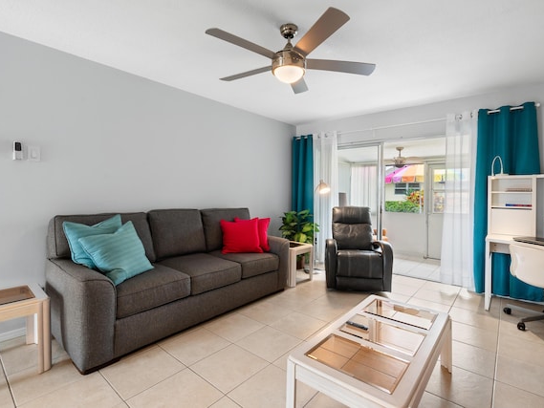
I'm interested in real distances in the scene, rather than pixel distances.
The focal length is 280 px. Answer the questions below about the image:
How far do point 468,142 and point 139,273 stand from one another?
393 centimetres

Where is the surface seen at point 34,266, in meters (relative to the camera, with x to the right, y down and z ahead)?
(-2.01, 0.53, 2.44)

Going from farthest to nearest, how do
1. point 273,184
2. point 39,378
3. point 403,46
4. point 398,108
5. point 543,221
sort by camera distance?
point 273,184 → point 398,108 → point 543,221 → point 403,46 → point 39,378

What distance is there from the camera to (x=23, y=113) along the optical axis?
7.72 ft

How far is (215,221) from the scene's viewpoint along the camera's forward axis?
137 inches

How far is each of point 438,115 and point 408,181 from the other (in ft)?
6.65

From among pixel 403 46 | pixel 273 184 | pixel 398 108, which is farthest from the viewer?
pixel 273 184

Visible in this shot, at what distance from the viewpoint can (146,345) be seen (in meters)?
2.22

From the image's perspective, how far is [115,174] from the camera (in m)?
2.89

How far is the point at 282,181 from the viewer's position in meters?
4.92

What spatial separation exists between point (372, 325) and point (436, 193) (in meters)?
4.33

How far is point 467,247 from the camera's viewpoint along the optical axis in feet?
11.3

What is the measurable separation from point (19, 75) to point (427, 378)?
3.50 metres

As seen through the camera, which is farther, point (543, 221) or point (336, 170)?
point (336, 170)

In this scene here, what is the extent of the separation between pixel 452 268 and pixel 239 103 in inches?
141

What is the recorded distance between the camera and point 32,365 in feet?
6.52

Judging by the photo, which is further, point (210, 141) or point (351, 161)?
point (351, 161)

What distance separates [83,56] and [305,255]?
147 inches

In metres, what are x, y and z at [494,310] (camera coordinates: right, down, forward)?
(2.34, 1.12, 2.87)

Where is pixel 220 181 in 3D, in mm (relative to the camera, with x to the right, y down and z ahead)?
(-707, -315, 3885)

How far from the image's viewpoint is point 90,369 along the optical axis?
1888 mm

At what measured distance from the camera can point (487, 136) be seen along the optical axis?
10.7 ft

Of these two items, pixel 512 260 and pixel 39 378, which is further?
pixel 512 260
